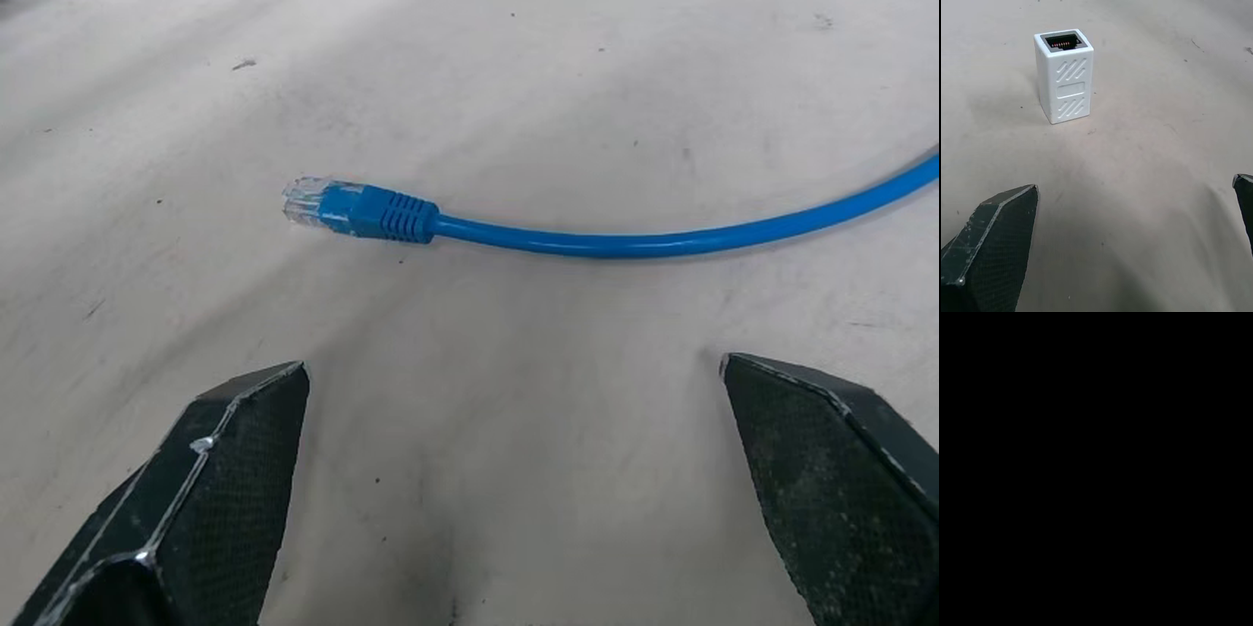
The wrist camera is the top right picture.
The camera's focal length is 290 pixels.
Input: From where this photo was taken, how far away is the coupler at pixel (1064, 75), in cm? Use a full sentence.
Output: The coupler at pixel (1064, 75) appears at a camera distance of 12.0 centimetres.
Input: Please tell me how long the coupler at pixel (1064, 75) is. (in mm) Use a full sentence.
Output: The overall length of the coupler at pixel (1064, 75) works out to 38 millimetres.
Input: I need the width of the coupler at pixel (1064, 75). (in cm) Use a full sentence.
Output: The coupler at pixel (1064, 75) is roughly 2.4 centimetres across.
